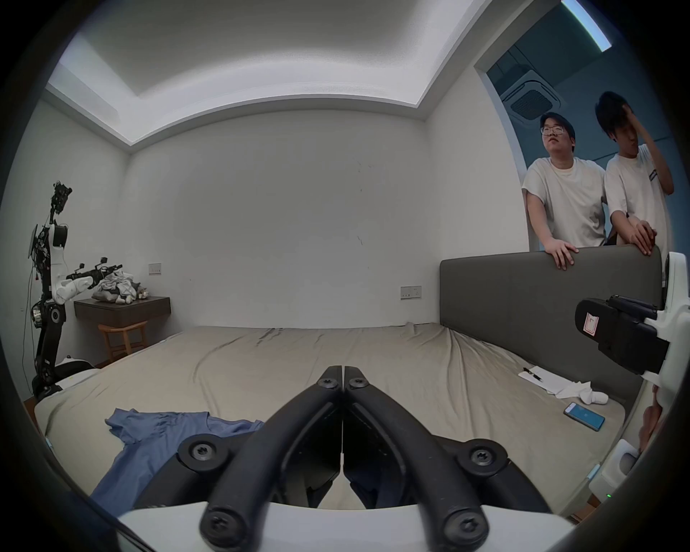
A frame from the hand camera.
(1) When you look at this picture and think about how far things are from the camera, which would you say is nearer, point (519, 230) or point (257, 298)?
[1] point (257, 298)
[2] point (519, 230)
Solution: [2]
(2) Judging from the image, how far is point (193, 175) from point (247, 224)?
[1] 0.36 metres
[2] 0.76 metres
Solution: [2]
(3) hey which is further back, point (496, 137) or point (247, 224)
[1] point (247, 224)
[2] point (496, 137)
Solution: [1]
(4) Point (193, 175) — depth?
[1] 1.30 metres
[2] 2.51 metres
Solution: [1]
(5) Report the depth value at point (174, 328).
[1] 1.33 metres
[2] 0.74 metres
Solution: [1]
